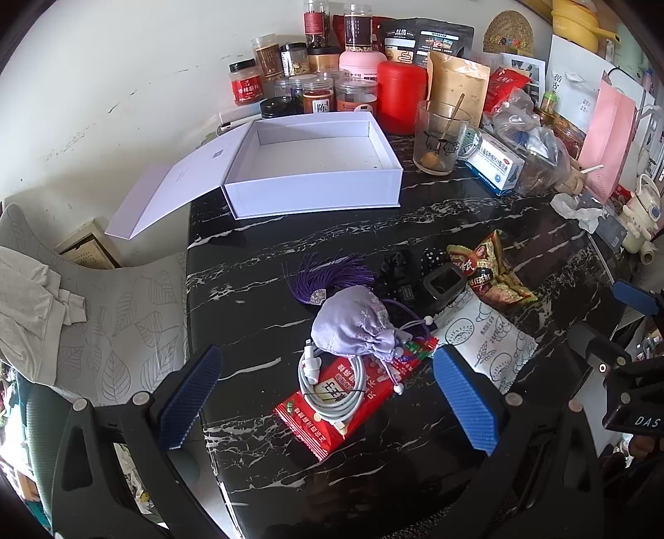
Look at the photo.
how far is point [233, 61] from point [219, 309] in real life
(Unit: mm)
about 568 mm

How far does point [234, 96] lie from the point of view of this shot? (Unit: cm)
about 49.5 cm

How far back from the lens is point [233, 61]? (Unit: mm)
about 426 mm

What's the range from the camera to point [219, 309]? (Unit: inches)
about 10.0 in

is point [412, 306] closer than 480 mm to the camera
yes

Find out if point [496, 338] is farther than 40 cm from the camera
no

